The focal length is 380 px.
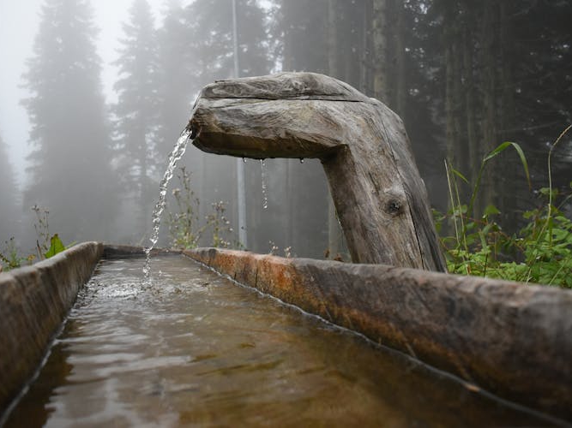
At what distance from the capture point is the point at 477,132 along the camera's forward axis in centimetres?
917

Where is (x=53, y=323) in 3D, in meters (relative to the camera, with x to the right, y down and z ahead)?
(-0.97, 0.46, 1.58)

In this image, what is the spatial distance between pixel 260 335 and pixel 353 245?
864 millimetres

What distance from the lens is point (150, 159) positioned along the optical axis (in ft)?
89.3

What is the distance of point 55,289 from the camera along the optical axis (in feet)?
5.69

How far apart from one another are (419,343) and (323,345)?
15.0 inches

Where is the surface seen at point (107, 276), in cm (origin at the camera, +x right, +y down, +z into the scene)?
(-176, 61, 373)

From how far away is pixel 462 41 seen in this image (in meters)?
9.15

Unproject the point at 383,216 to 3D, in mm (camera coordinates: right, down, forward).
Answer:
(528, 11, 2091)

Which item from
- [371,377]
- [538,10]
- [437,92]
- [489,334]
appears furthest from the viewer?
[437,92]

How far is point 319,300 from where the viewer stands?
1.87 meters

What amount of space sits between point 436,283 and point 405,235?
0.97m

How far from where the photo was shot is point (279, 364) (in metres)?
1.28

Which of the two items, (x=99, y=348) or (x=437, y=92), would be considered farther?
(x=437, y=92)

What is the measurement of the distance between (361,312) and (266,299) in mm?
981

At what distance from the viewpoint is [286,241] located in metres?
18.1

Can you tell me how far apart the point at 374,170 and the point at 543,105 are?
9516 millimetres

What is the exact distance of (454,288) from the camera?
1076mm

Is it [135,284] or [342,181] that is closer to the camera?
[342,181]

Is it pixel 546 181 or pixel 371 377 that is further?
pixel 546 181

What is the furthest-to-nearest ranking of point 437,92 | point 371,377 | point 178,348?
point 437,92 > point 178,348 > point 371,377

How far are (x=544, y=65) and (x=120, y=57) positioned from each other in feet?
93.9

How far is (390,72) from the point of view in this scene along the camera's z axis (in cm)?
966
